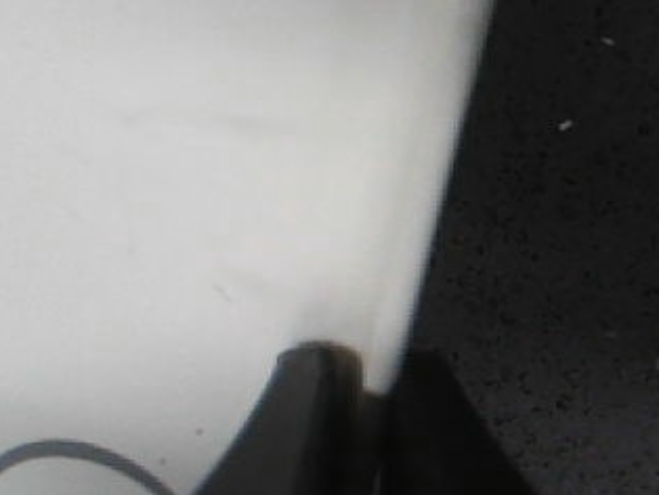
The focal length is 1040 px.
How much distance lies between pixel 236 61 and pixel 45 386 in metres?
0.056

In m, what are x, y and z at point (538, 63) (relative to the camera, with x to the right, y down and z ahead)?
(0.054, -0.047, 0.262)

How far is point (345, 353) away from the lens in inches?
4.87

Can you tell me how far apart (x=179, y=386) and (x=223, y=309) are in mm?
14

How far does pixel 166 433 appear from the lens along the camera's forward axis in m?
0.149

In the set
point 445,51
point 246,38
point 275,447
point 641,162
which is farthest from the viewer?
point 641,162

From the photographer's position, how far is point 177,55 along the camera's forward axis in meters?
0.131

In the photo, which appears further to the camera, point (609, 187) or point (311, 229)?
point (609, 187)

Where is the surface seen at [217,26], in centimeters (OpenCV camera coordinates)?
(-1.4, -2.8, 12.9)

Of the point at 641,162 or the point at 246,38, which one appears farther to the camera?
the point at 641,162

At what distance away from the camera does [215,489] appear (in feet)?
0.289

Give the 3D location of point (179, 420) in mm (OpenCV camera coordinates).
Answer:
(-21, 24, 148)

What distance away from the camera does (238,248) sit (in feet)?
0.447

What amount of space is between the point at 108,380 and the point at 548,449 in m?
0.152

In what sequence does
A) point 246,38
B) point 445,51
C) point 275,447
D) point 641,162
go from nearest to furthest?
point 275,447 → point 246,38 → point 445,51 → point 641,162

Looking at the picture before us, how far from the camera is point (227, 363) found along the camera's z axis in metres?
0.142

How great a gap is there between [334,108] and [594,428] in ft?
0.539

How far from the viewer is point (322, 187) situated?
133mm

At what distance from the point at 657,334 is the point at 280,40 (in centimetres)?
16.9

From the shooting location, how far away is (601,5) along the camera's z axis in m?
0.259

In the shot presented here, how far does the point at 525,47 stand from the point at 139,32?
6.01 inches

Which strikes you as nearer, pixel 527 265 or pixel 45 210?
pixel 45 210

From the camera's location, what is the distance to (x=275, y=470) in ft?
0.296
